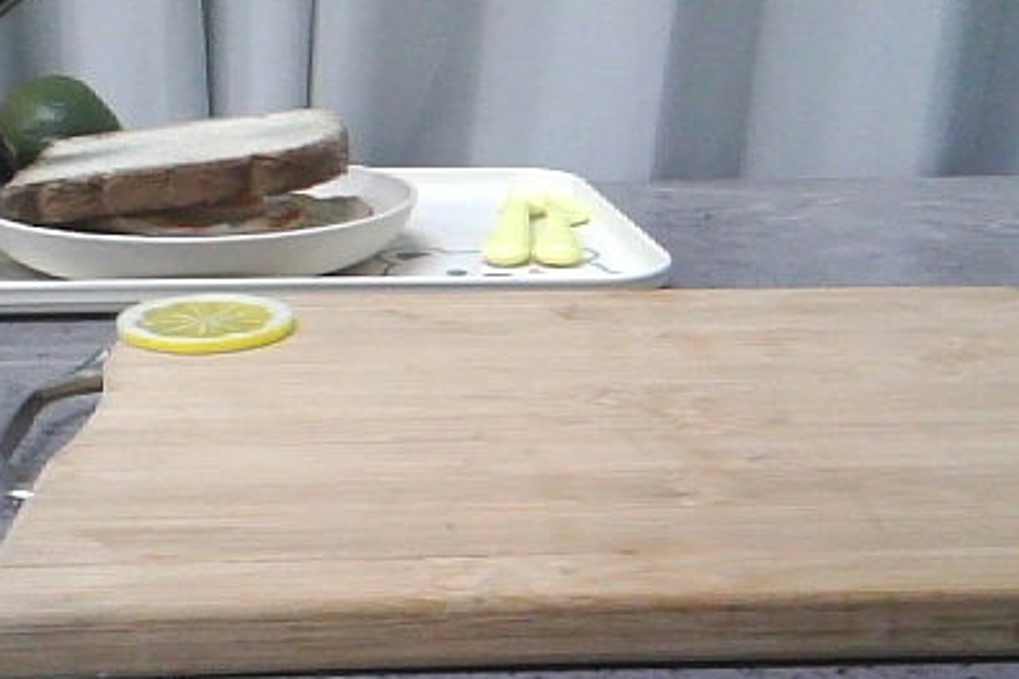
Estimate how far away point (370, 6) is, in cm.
76.6
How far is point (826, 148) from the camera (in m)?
0.844
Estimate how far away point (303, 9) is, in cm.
75.6
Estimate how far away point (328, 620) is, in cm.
25.4
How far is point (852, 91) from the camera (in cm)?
82.3
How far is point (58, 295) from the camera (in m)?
0.488
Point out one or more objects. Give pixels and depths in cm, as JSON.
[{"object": "yellow plastic knife", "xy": [553, 249], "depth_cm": 56.1}]
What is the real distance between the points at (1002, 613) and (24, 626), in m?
0.197
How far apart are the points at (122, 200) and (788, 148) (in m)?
0.520
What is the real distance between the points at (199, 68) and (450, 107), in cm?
17.0
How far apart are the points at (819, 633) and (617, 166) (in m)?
0.607
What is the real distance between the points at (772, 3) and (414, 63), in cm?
24.6
